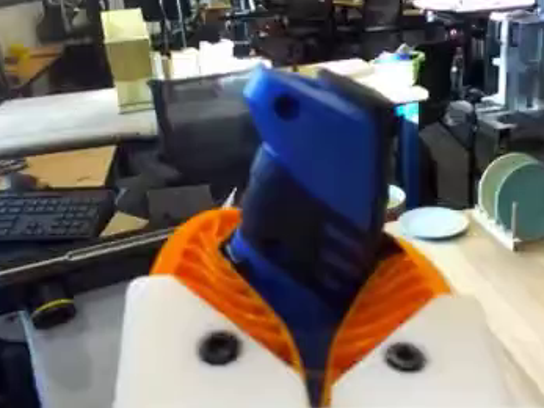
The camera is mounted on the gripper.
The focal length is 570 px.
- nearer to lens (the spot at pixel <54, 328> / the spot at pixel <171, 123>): The spot at pixel <54, 328>.
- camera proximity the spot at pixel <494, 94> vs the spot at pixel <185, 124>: The spot at pixel <185, 124>.
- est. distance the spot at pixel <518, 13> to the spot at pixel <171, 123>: 2.8 m.
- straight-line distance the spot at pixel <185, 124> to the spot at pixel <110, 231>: 1.1 m.
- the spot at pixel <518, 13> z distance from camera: 3.8 m.
